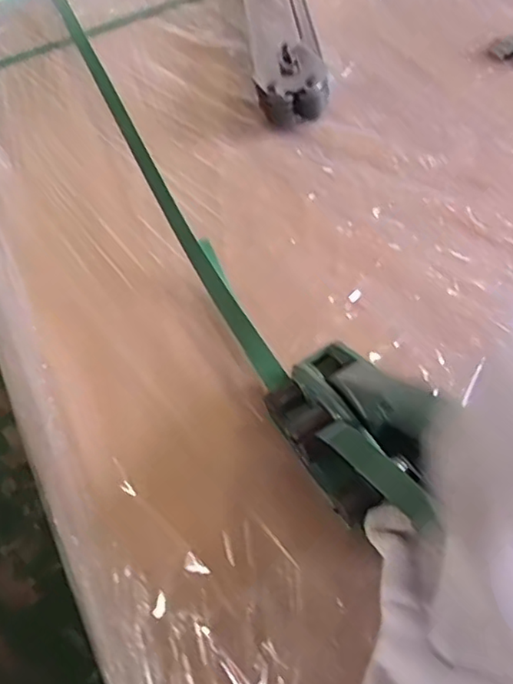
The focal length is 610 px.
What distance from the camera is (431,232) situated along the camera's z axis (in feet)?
1.677

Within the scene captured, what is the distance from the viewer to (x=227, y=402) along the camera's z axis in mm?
437

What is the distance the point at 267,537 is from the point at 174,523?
58mm

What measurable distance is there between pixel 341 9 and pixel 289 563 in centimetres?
69.2

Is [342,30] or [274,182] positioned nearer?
[274,182]

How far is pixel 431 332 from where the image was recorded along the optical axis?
450mm

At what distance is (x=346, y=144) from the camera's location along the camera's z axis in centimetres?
60.6

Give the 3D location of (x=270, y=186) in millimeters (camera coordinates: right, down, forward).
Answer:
(15, -150, 582)

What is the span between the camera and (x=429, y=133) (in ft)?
1.982

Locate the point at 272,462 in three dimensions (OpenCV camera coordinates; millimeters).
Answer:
(11, 80, 404)

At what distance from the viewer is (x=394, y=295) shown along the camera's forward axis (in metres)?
0.477

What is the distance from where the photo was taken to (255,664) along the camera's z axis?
1.080 ft

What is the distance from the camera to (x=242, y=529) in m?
0.378

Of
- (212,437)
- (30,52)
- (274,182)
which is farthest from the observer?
(30,52)

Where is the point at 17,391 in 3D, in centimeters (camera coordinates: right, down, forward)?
(-18.1, 3.7, 48.3)

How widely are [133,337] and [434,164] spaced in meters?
0.325

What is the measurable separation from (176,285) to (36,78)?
0.412m

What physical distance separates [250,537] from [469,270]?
27.3cm

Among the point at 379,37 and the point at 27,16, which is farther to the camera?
the point at 27,16

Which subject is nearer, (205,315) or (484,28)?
(205,315)

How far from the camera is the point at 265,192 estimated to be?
1.889 ft

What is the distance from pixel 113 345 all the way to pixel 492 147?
0.404 meters

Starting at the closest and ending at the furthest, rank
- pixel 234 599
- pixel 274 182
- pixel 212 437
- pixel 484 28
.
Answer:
pixel 234 599 < pixel 212 437 < pixel 274 182 < pixel 484 28
